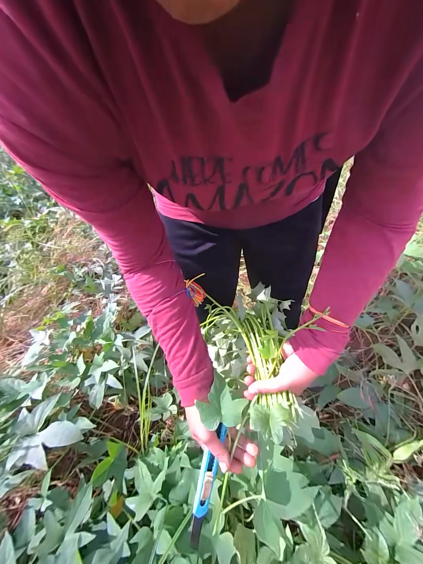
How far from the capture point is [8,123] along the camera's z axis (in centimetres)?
16.4

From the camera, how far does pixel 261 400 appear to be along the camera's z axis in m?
0.383

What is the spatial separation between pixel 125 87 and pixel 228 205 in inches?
6.19

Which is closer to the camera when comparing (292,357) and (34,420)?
(292,357)

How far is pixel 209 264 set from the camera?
1.733 ft

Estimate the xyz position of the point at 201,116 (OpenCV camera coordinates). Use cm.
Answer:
(-0.8, -13.3, 17.6)

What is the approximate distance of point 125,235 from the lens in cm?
30.3

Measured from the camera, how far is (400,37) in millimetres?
136

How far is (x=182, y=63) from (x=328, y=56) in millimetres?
97

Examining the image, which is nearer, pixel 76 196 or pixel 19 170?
pixel 76 196

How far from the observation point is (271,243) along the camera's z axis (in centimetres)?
50.5

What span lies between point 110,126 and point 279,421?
39.4 cm

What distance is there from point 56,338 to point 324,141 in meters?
0.851

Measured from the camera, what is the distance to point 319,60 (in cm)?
14.8

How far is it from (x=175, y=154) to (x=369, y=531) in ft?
2.520

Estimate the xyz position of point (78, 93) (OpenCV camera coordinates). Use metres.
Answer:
(-0.094, -0.134, 0.156)

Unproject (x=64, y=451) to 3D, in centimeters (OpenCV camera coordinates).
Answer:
(-43.6, 50.5, 65.1)

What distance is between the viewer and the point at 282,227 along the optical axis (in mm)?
476

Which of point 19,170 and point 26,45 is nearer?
point 26,45

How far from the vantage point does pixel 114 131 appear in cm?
18.1

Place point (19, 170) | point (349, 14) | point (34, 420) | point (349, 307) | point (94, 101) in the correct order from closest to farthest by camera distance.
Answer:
1. point (349, 14)
2. point (94, 101)
3. point (349, 307)
4. point (34, 420)
5. point (19, 170)

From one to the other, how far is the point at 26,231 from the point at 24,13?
56.97 inches

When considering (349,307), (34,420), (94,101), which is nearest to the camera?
(94,101)
